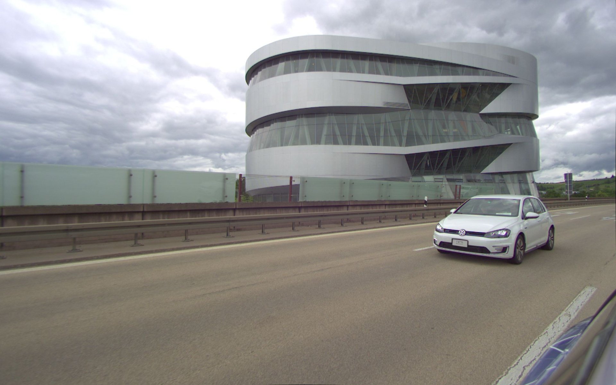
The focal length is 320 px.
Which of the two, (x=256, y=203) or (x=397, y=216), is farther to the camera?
(x=397, y=216)

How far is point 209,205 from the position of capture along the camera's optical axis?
10633mm

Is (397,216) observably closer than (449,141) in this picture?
Yes

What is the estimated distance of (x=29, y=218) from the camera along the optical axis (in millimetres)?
7767

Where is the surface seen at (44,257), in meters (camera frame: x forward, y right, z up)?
(6.72, -5.47, -1.39)

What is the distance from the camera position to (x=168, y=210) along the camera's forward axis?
985cm

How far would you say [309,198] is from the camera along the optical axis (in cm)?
1358

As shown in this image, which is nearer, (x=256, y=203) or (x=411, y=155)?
(x=256, y=203)

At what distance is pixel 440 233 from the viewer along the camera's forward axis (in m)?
7.55

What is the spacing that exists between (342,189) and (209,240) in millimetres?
7495

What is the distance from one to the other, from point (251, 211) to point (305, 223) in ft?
8.89

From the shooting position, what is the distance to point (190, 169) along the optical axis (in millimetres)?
10284

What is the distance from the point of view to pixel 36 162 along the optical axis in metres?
7.82

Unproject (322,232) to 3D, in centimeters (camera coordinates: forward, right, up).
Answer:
(1152, 67, -150)

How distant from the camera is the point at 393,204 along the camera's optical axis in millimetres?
17561

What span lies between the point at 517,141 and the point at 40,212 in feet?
298

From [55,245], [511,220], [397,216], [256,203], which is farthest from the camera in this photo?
[397,216]

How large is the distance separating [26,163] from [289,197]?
8.28m

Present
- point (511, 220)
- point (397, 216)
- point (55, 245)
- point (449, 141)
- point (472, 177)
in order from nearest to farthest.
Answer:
point (511, 220) < point (55, 245) < point (397, 216) < point (449, 141) < point (472, 177)

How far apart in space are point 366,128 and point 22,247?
61758mm

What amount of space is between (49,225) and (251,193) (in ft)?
20.2

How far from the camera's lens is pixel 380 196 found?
1685 centimetres

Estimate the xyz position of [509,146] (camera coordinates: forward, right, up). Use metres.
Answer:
(76.89, 49.61, 9.83)
